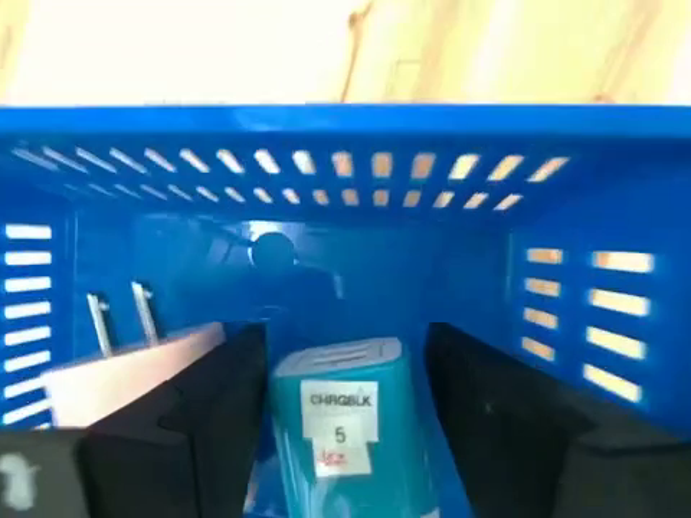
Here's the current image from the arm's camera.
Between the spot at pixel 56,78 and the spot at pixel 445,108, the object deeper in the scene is the spot at pixel 56,78.
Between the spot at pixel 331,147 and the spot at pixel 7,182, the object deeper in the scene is the spot at pixel 7,182.
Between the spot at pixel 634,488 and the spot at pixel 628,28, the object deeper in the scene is the spot at pixel 628,28.
